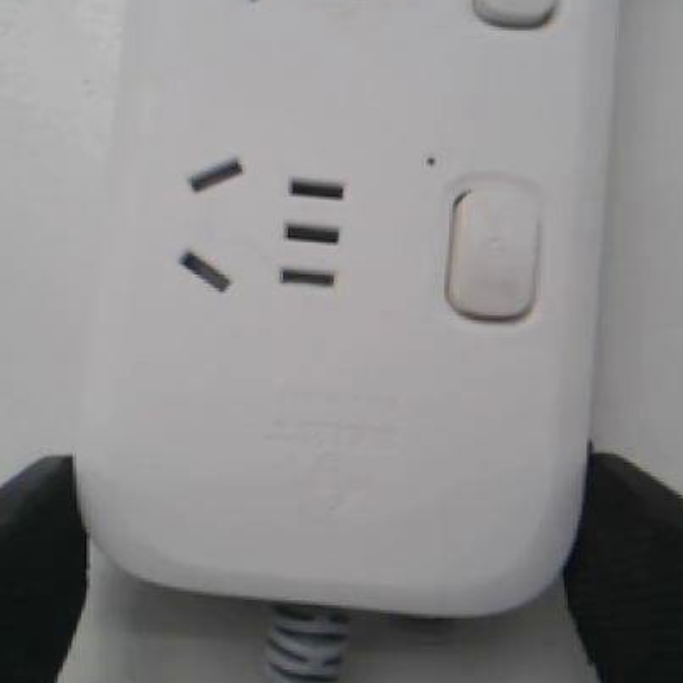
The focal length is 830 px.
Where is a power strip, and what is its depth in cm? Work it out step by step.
Location: (338, 390)
Edges: (108, 257), (595, 291)
Apparent size = √((595 - 108)² + (291 - 257)²) = 488 px
Actual size ≈ 6.7 cm
Distance from the camera = focal length · actual size / apparent size = 830 · 6.7 / 488 = 11.4 cm
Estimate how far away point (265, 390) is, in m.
0.109
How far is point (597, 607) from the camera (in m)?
0.102
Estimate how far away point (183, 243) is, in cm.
11.2
